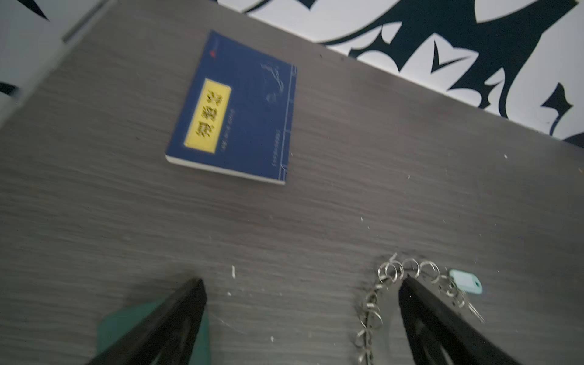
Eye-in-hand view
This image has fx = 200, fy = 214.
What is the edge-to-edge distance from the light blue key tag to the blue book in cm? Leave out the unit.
24.4
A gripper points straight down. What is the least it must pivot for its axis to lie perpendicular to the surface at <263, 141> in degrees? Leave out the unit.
4
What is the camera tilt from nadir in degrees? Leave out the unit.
26
